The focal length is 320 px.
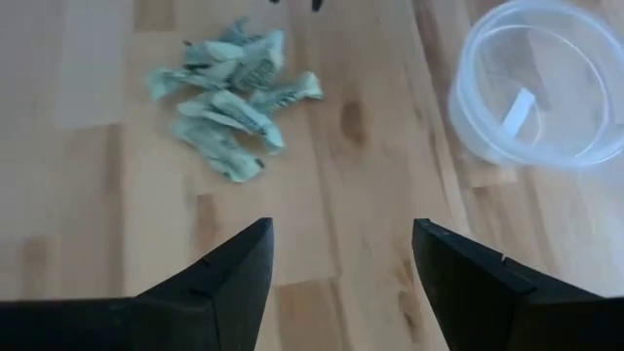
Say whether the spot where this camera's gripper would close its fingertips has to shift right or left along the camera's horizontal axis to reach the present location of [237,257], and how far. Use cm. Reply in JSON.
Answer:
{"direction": "left", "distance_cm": 2.9}

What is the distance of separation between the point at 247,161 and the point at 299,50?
9.4 cm

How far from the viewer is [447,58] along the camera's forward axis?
0.784ft

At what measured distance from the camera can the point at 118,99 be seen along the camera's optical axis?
0.705ft

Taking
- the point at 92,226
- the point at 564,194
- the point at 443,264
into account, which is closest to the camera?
the point at 443,264

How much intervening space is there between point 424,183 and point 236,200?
0.410ft

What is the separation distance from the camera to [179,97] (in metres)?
0.218

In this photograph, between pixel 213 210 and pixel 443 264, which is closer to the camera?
pixel 443 264

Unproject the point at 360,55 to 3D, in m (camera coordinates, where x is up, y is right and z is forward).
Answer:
(0.090, 0.033, 0.235)

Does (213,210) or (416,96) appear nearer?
(213,210)

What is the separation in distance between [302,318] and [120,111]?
0.180m

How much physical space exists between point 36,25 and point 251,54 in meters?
0.157

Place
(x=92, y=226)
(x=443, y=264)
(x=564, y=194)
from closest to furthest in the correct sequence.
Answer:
(x=443, y=264) < (x=92, y=226) < (x=564, y=194)

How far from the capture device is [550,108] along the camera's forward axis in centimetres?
23.3

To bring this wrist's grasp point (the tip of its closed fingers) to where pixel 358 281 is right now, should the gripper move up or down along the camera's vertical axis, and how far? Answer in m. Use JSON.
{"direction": "down", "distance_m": 0.046}

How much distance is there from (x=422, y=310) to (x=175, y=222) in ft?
0.532

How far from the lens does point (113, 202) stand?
0.198 m

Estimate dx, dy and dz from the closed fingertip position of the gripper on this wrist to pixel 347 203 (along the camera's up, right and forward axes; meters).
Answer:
(0.001, 0.010, 0.098)

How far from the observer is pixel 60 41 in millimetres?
223

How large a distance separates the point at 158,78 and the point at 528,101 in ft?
0.879

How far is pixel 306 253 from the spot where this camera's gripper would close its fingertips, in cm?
9.5

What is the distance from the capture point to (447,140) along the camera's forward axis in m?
0.223

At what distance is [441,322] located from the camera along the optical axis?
87 mm

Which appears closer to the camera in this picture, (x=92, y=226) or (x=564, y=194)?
(x=92, y=226)

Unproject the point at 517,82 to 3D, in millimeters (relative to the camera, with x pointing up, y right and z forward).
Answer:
(71, 152, 237)

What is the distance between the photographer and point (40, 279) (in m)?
0.184

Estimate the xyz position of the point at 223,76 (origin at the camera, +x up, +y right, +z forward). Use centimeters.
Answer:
(6.7, -6.2, 21.3)
